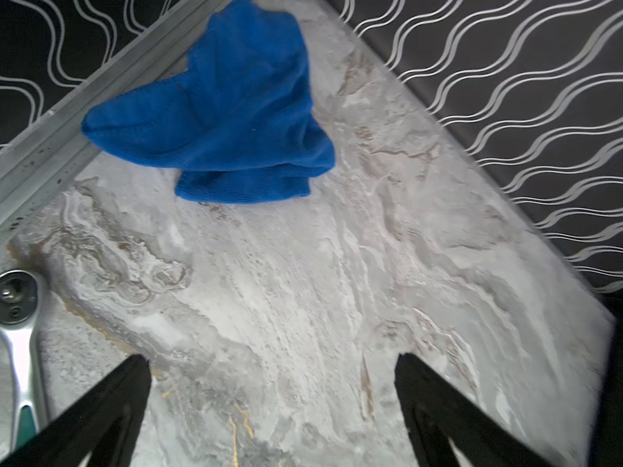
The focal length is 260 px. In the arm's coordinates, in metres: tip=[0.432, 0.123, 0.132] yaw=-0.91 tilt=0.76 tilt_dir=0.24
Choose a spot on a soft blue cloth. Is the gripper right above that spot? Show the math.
Soft blue cloth: at (223, 121)
Spot straight below the gripper: (221, 322)
Gap right in the picture: about -0.009 m
Gap up in the picture: about 0.149 m
Picture right, in the arm's axes = (cos(yaw), sin(yaw)) = (cos(-0.91), sin(-0.91)) = (0.614, -0.790)
Picture up, in the arm's axes = (-sin(yaw), cos(yaw)) = (0.790, 0.614)
Move = gap right * picture right + gap up * picture up = -0.009 * (0.614, -0.790) + 0.149 * (0.790, 0.614) = (0.112, 0.099) m
New position = tip + move = (0.432, 0.123) + (0.112, 0.099) = (0.544, 0.222) m
Distance to move = sqrt(0.112^2 + 0.099^2) = 0.149 m
Lined up (within 0.02 m)? 0.149 >= 0.02, so no
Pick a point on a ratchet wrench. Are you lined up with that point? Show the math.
Ratchet wrench: at (16, 323)
Spot straight below the gripper: (221, 322)
Gap right in the picture: about -0.122 m
Gap up in the picture: about 0.006 m
Picture right, in the arm's axes = (cos(yaw), sin(yaw)) = (cos(-0.91), sin(-0.91)) = (0.614, -0.790)
Picture up, in the arm's axes = (-sin(yaw), cos(yaw)) = (0.790, 0.614)
Move = gap right * picture right + gap up * picture up = -0.122 * (0.614, -0.790) + 0.006 * (0.790, 0.614) = (-0.070, 0.100) m
New position = tip + move = (0.432, 0.123) + (-0.070, 0.100) = (0.362, 0.223) m
Distance to move = sqrt((-0.070)^2 + 0.100^2) = 0.122 m
Lined up (within 0.02 m)? 0.122 >= 0.02, so no
